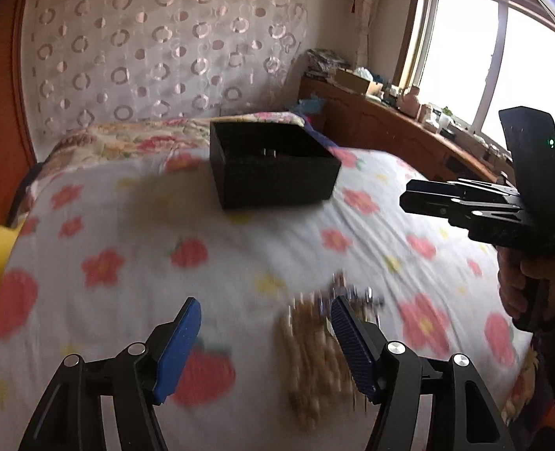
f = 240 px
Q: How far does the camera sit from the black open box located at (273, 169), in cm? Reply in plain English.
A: The camera is separated from the black open box located at (273, 169) by 22.6cm.
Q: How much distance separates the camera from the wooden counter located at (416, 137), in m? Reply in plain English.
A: From the lens, the wooden counter located at (416, 137) is about 1.222m away.
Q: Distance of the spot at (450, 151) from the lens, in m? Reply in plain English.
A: The z-distance from the camera to the spot at (450, 151) is 1.046m.
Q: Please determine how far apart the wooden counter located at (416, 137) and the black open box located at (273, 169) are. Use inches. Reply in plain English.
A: The segment joining the wooden counter located at (416, 137) and the black open box located at (273, 169) has a length of 55.0in.
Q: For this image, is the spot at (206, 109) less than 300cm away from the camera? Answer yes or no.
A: yes
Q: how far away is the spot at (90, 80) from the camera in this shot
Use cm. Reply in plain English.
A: Relative to the camera, the spot at (90, 80) sits at a depth of 114.9cm.
